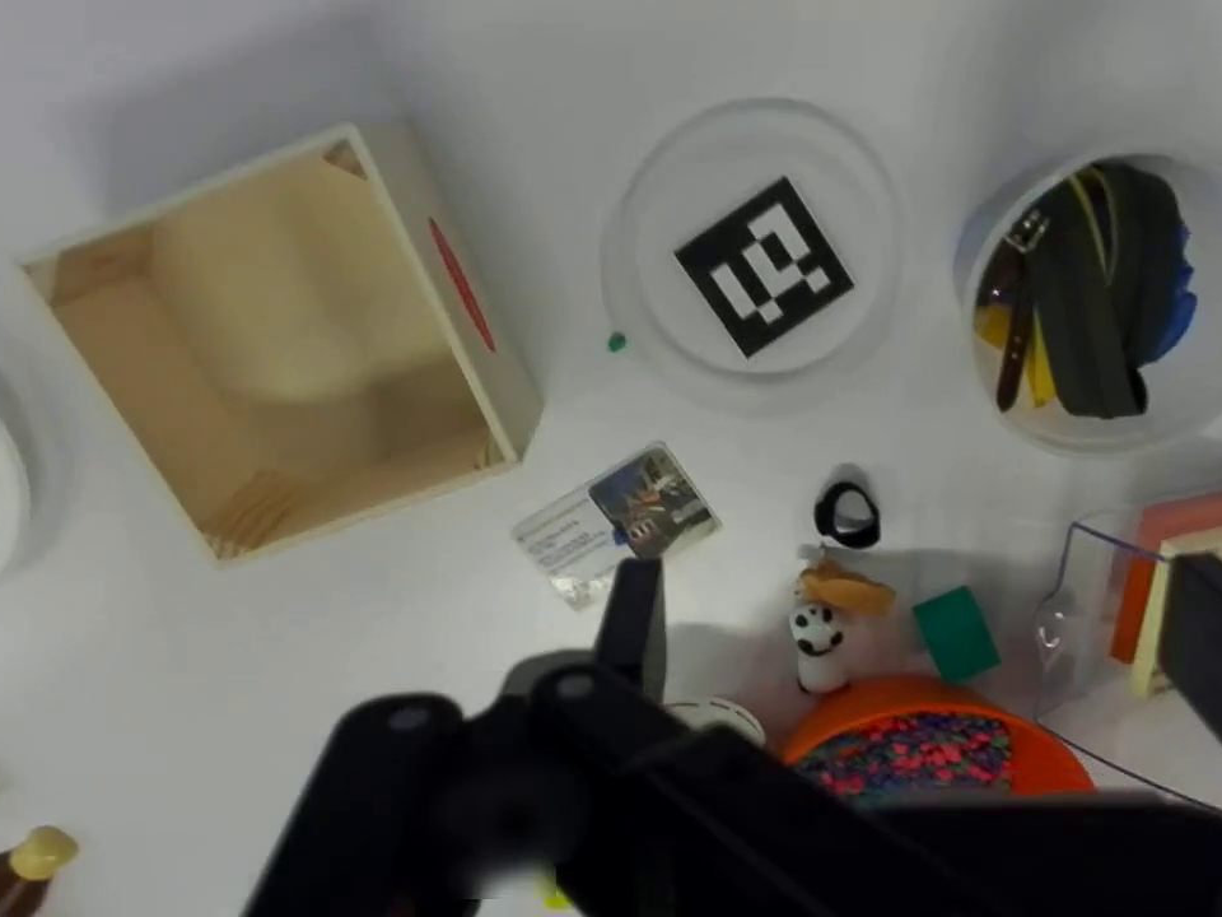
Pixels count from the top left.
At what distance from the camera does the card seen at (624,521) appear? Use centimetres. 43.8 centimetres
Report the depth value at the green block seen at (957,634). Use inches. 17.2 inches
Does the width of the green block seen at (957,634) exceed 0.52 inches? yes
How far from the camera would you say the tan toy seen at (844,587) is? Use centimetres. 44.0 centimetres
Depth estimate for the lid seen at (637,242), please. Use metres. 0.383 metres
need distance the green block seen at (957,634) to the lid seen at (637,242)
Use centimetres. 23.0 centimetres
